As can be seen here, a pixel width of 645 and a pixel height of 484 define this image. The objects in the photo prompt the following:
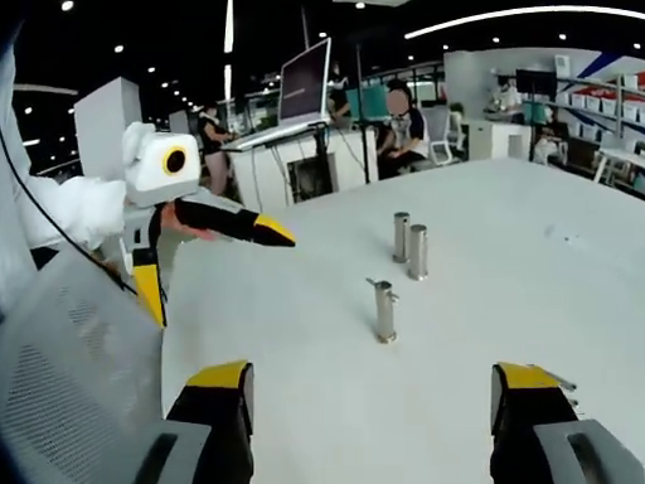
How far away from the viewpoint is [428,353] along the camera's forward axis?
8.11 inches

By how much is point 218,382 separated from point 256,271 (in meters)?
0.303

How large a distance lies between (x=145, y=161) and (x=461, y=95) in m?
5.785

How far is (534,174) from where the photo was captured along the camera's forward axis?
638mm

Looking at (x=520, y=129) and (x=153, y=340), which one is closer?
(x=153, y=340)

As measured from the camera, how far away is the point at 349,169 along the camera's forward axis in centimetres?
225.0

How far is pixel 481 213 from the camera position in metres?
0.433

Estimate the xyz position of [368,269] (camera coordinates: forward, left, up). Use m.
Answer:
(0.342, -0.060, -0.035)

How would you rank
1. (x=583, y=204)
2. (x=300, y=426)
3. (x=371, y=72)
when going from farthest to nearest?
(x=371, y=72), (x=583, y=204), (x=300, y=426)

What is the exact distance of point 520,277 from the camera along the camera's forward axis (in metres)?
0.259

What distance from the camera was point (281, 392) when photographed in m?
0.198

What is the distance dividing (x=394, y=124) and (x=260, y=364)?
254.9 cm

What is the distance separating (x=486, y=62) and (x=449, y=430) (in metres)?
6.061

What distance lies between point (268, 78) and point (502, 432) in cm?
538.8

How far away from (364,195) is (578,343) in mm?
519

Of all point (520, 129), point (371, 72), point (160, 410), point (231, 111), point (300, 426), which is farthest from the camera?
point (231, 111)

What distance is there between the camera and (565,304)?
0.199 metres

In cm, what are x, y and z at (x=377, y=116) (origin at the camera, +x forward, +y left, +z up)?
(181.8, -38.6, 94.7)

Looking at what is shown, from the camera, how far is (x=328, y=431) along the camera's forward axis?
0.525 feet

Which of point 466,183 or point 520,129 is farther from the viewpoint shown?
point 520,129

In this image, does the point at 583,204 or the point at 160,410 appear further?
the point at 583,204

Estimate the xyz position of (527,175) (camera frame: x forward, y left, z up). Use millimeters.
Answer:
(626, -621, 214)

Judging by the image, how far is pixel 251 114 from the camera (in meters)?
4.441
